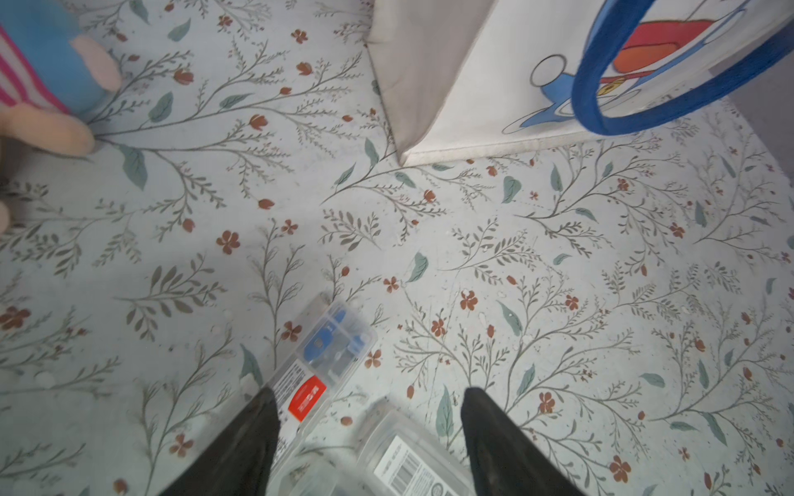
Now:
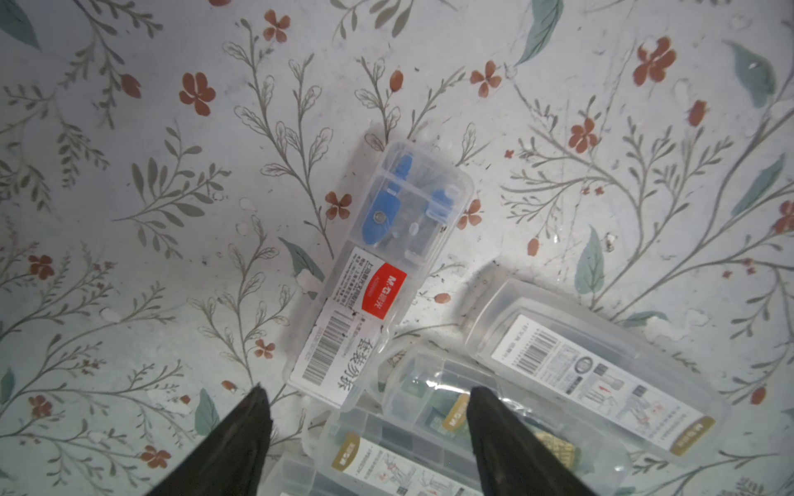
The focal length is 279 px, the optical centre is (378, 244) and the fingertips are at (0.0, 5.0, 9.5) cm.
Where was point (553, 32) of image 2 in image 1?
[423, 273]
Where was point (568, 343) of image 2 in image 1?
[427, 468]
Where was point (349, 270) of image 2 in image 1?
[288, 375]
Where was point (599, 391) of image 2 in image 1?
out of view
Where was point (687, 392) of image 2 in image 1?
out of view
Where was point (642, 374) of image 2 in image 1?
out of view
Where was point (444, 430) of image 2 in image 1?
out of view
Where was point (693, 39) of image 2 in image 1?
[483, 295]
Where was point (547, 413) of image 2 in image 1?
out of view
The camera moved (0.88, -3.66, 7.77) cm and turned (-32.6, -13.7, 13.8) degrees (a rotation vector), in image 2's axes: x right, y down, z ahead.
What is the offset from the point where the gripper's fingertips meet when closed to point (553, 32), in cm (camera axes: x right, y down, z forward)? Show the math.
Same point in image 1: (423, 273)
Lens distortion: small
With the camera's turn undone = (423, 273) rotated by (32.6, 13.7, -13.8) degrees = (493, 75)
Disparity in x = 493 - 553 = -60 px
Pixels from centre = 493 - 378 = 115 px
Depth = (focal length * move right - pixels from centre * move ahead) / disparity = (279 * 0.88 - 115 * 7.77) / (-60) = (245.52 - 893.55) / (-60) = -648.03 / (-60) = 10.8 cm
Right of the camera: about 6.8 cm
Down from the camera: about -7.8 cm
Offset = (right, down, depth) - fingertips = (6.8, -7.8, 10.8) - (0.0, 5.0, 9.5) = (6.8, -12.8, 1.3) cm
Would the fingertips close on that exact spot? no
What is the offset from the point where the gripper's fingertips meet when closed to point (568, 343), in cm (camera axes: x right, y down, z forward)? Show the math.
Same point in image 1: (427, 468)
Lens distortion: small, but non-square pixels can throw off triangulation
Depth by eye: about 12.8 cm
Right of the camera: about 8.8 cm
Down from the camera: about 4.3 cm
Offset = (right, down, depth) - fingertips = (8.8, 4.3, 12.8) - (0.0, 5.0, 9.5) = (8.8, -0.7, 3.3) cm
Would the fingertips close on that exact spot? no
